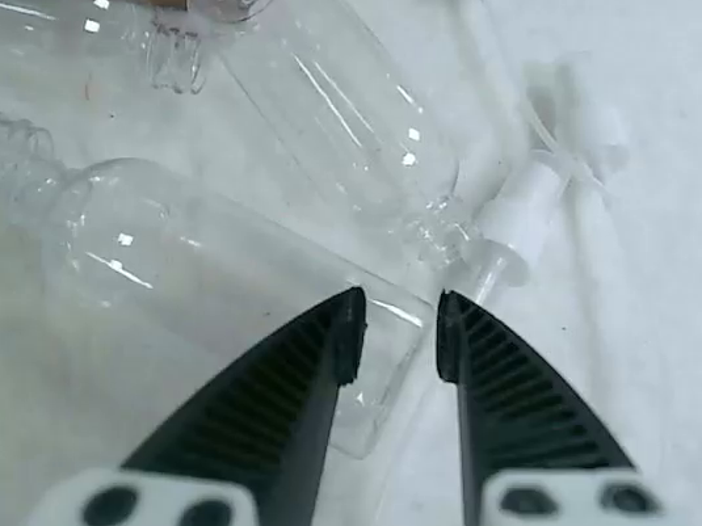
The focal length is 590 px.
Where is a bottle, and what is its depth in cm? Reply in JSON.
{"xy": [135, 240], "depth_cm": 16.9}
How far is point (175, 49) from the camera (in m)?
0.21
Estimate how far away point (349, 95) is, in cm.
21.0
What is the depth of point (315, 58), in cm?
21.4
